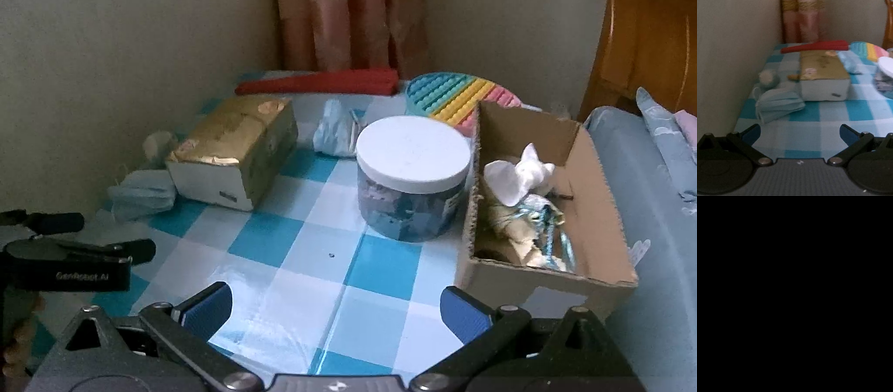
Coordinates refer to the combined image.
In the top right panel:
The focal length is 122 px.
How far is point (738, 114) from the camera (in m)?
0.23
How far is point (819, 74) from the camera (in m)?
0.21
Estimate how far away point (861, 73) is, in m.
0.32
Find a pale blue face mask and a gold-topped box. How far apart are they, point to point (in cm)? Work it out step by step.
Pale blue face mask: at (778, 106), depth ≈ 20.3 cm
Gold-topped box: at (823, 74), depth ≈ 21.0 cm
Offset across the image ≈ 9.4 cm
Depth offset = 21.0 − 20.3 = 0.7 cm
Distance = √(offset across the image² + depth offset²) = √(9.4² + 0.7²) = 9.4 cm
